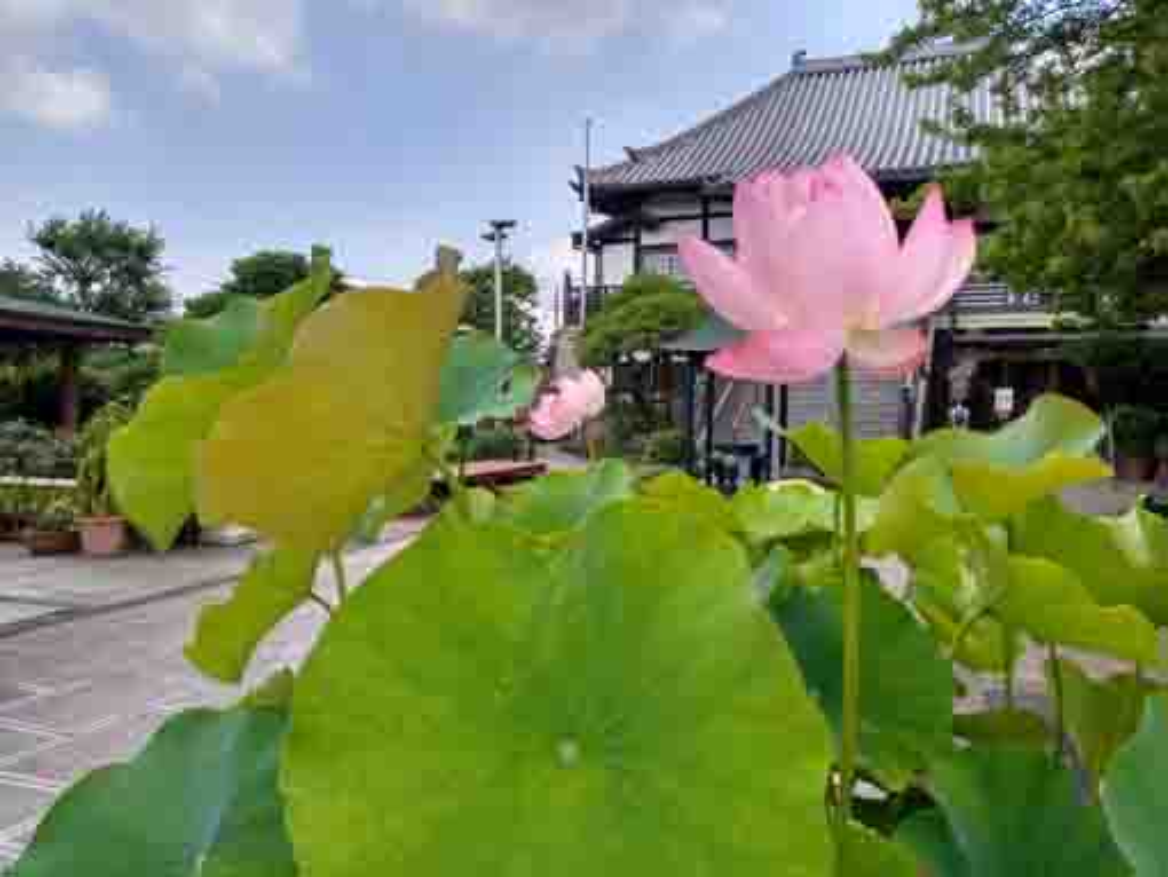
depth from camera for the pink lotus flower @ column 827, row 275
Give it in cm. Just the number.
101.8
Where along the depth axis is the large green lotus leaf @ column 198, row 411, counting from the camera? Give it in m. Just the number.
1.067
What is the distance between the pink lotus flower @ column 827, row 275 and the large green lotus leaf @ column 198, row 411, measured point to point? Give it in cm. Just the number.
50.6
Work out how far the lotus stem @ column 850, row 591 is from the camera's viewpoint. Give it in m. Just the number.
1.024
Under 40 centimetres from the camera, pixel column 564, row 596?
nope
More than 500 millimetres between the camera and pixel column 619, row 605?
yep
